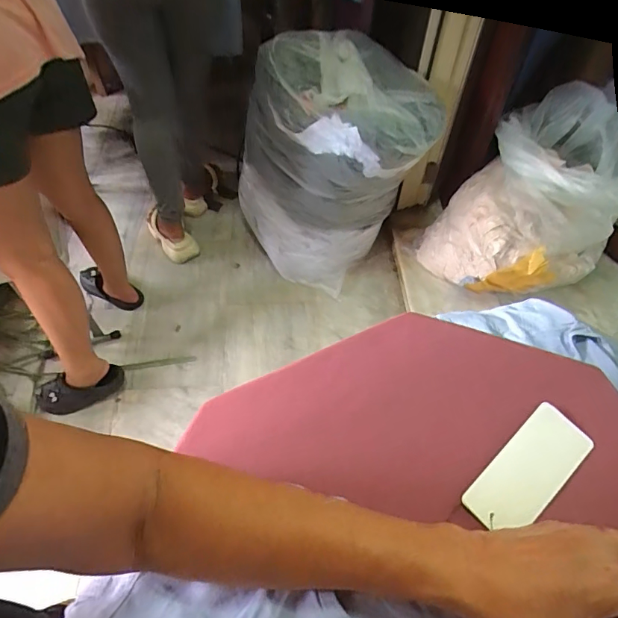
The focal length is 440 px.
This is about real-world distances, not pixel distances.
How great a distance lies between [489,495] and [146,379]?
1.17 metres

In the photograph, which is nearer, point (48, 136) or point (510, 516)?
point (510, 516)

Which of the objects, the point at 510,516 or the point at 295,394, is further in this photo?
the point at 295,394

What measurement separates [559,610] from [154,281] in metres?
1.48

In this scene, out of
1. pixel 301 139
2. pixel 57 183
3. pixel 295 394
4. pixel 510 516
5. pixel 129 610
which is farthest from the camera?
pixel 301 139

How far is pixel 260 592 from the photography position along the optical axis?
30.4cm

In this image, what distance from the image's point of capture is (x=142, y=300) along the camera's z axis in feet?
5.00

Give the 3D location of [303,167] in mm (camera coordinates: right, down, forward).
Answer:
(-16, -404, 1267)

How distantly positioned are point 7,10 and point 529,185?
1191 millimetres

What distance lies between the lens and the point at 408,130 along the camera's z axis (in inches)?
46.53

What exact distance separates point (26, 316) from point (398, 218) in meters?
1.34

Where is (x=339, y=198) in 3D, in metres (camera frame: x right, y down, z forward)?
(0.088, -0.321, 1.286)

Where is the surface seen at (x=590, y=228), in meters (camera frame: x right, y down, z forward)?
(0.780, -0.222, 1.229)

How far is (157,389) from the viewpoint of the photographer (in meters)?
1.32

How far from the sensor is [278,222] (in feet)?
4.58

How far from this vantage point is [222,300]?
148.2 centimetres

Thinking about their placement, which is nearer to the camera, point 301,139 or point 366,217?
point 301,139

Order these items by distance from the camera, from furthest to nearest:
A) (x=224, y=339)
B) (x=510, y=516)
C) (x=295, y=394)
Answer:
1. (x=224, y=339)
2. (x=295, y=394)
3. (x=510, y=516)

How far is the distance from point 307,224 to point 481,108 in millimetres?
683

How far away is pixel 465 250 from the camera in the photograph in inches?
55.09

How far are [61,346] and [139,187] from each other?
2.761 ft

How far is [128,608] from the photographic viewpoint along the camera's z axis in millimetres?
301

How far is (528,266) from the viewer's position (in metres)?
1.25
